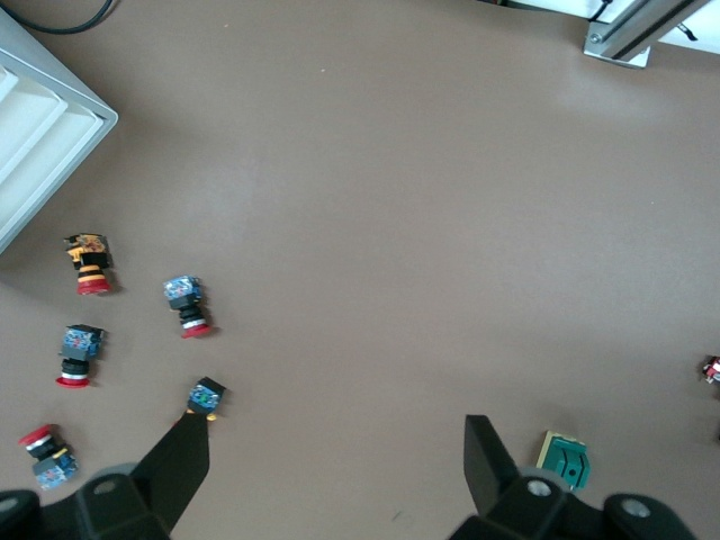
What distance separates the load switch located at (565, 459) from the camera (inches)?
21.1 inches
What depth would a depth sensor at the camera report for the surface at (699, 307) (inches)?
22.3 inches
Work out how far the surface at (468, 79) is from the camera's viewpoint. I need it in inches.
22.0 inches
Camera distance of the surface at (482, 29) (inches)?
21.8 inches
